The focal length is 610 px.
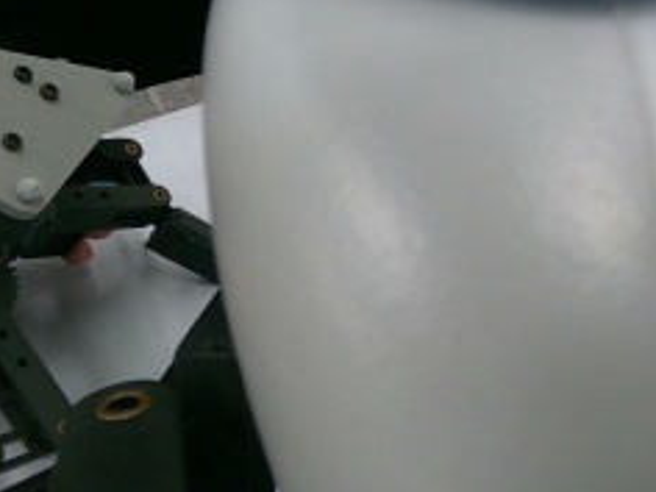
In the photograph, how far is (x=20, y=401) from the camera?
0.631 ft

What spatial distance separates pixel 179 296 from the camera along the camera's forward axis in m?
0.28

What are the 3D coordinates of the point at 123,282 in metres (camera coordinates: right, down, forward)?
(-0.093, 0.017, 0.293)

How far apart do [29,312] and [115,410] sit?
0.23m

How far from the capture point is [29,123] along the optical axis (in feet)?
0.57

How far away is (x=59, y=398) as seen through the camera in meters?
0.20

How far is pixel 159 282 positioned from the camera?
291mm

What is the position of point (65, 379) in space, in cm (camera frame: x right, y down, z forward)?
(-10.5, 5.4, 25.9)

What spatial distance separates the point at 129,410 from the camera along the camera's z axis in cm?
7.3

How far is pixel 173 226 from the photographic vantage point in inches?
10.41

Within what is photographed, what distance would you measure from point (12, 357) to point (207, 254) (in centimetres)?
9.1

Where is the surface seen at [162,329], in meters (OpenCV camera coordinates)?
(-0.070, 0.036, 0.273)

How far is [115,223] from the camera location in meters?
0.25

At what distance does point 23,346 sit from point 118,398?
0.14 m

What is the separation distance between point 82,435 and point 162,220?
0.20m

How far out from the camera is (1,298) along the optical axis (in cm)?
20.3
